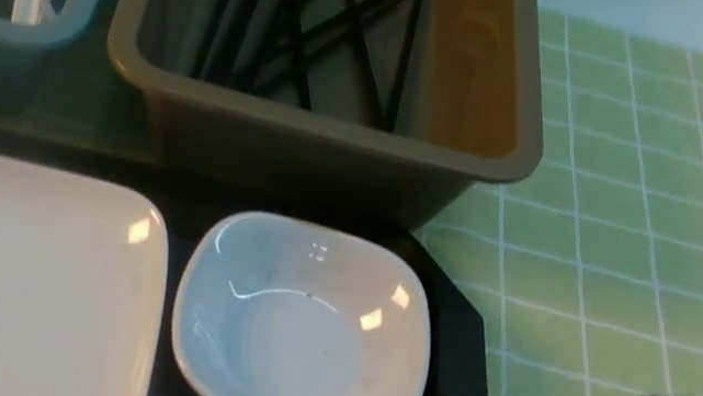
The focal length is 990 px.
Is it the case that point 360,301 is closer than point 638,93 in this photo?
Yes

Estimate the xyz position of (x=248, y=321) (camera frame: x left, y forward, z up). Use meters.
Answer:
(0.051, 0.492, -0.062)

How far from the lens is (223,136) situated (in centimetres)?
50.7

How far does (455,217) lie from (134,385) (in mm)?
230

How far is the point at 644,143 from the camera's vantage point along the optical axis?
694 mm

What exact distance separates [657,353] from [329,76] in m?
0.261

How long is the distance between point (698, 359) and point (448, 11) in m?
0.274

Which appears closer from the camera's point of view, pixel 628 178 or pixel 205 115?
pixel 205 115

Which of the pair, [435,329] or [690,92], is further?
[690,92]

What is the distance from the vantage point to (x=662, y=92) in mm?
734

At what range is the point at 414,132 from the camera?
24.88 inches

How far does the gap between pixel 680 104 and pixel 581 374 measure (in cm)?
26.4

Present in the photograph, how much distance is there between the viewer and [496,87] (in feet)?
1.872

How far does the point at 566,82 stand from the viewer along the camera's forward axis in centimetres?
71.5

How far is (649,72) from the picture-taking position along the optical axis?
74.7 centimetres

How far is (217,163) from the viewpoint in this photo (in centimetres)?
53.3

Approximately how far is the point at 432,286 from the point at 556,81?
0.814ft

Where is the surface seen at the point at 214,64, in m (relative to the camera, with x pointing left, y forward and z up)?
(0.087, 0.628, 0.085)

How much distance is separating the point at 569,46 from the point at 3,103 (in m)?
0.409

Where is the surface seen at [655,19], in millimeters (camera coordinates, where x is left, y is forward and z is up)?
(-232, 794, 137)

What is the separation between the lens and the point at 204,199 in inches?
21.38
